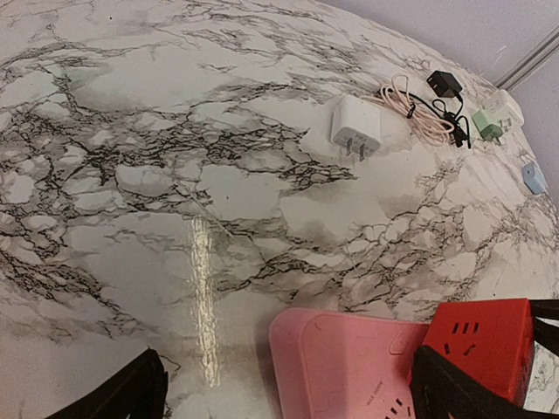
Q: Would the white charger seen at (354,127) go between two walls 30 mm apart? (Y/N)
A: N
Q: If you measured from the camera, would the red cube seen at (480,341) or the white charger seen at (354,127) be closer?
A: The red cube
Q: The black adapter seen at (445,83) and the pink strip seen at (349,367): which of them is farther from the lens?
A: The black adapter
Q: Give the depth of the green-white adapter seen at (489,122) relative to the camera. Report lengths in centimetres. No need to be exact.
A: Approx. 37 cm
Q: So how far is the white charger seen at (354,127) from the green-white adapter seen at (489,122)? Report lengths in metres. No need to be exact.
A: Approx. 0.30 m
